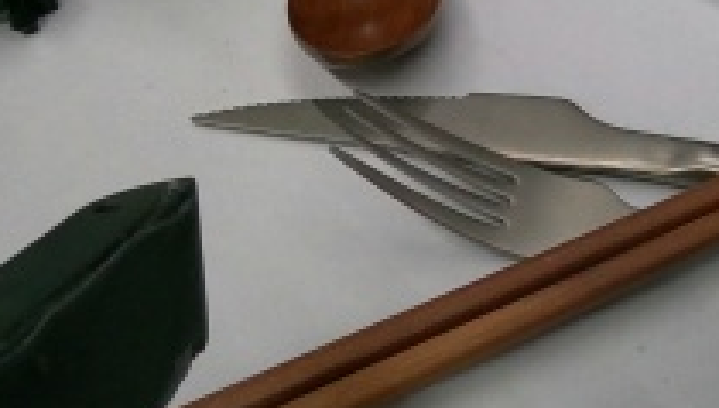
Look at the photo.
What is the distance between the camera and the surface at [436, 53]? No need to be exact. Use a full sentence.
=> From the look of it, the surface at [436, 53] is 8in from the camera.
How far do you reckon the surface at [600, 207] is from the surface at [388, 166]? No need to be exact. Use a full sentence.
=> Measured in 3D, the distance from the surface at [600, 207] to the surface at [388, 166] is 2in.
Which of these two is further from the camera: the surface at [594, 200], the surface at [498, 63]? Use a full sentence.
=> Of the surface at [594, 200] and the surface at [498, 63], the camera is farther from the surface at [498, 63].
